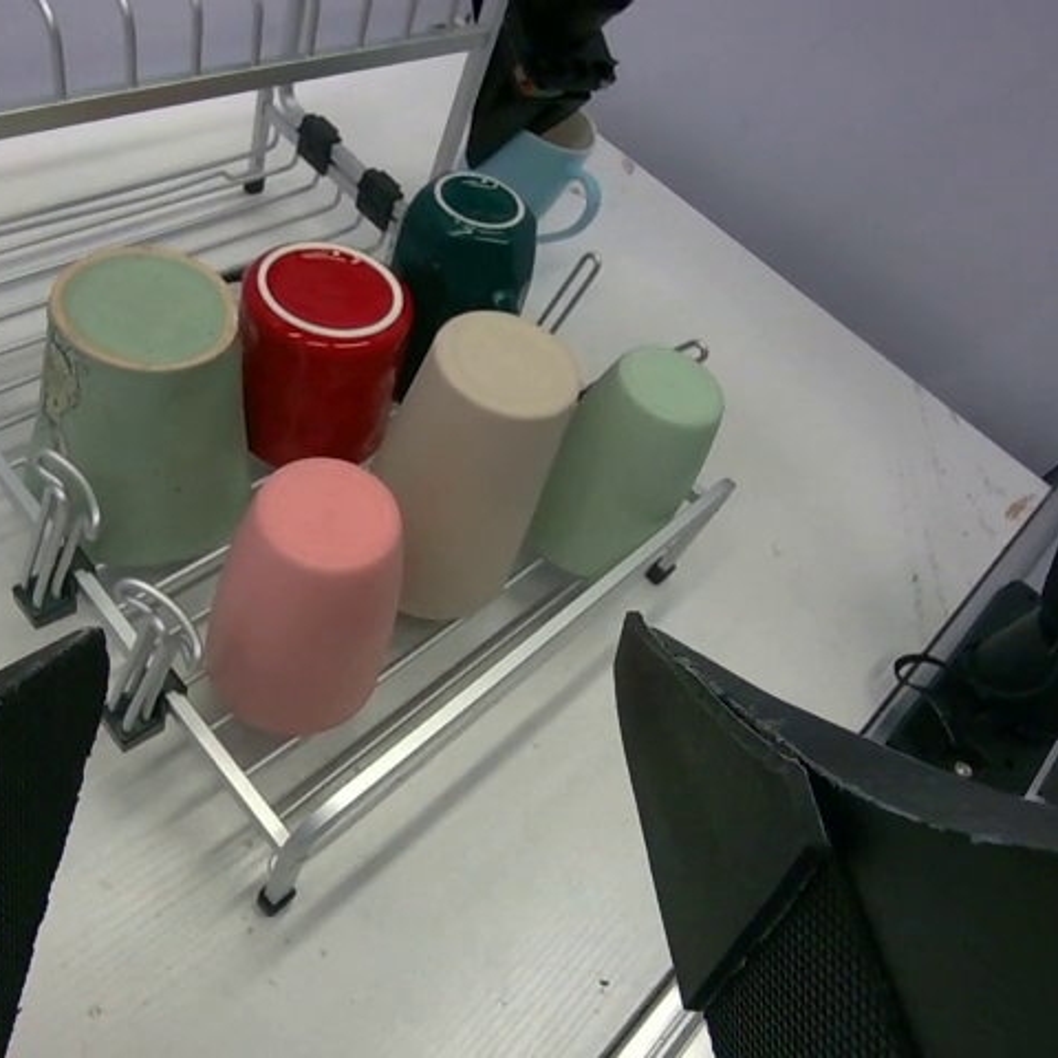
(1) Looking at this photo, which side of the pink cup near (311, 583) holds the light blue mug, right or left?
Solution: right
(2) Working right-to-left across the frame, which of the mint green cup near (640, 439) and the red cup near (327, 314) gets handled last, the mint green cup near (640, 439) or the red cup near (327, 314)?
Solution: the red cup
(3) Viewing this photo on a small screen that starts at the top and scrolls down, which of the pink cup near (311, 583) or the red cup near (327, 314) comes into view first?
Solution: the red cup
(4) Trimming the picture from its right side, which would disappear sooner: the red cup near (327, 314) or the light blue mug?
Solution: the light blue mug
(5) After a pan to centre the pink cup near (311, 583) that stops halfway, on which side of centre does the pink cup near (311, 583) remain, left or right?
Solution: left
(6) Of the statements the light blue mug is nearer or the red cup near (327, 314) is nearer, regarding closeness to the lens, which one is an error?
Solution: the light blue mug is nearer
